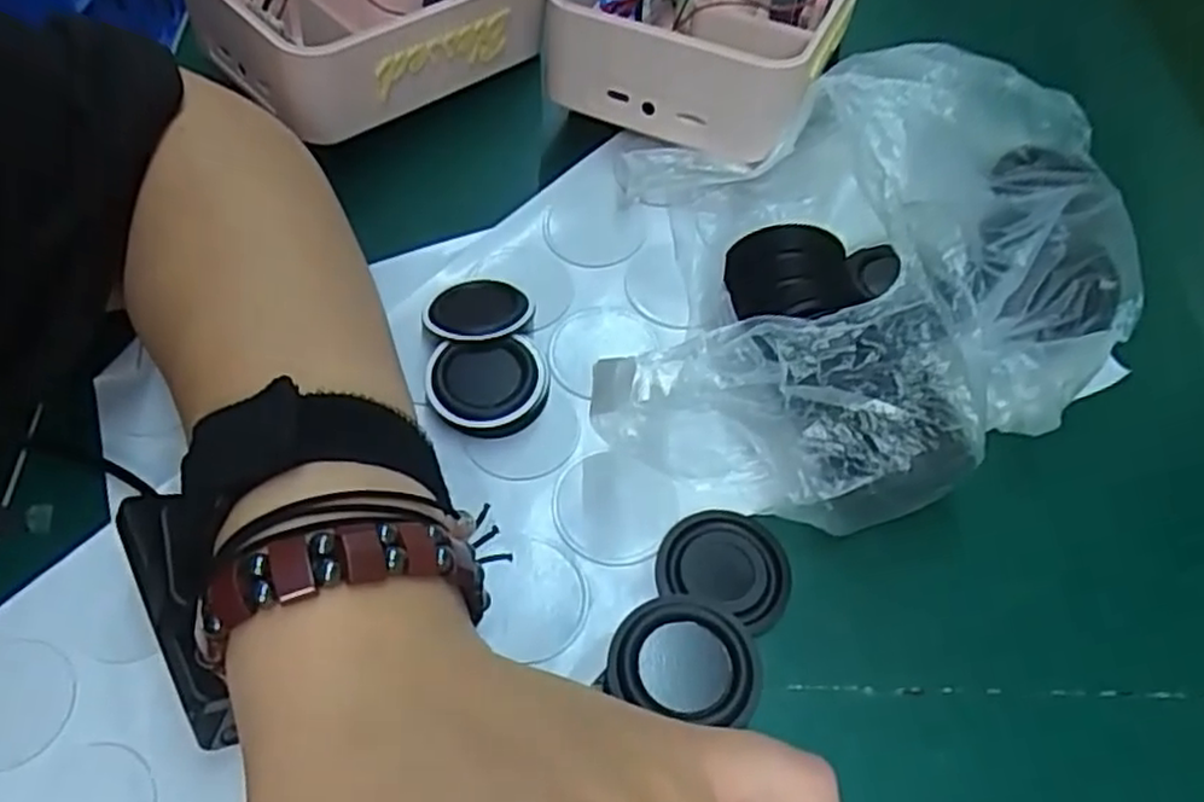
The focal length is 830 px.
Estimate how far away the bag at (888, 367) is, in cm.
27.1
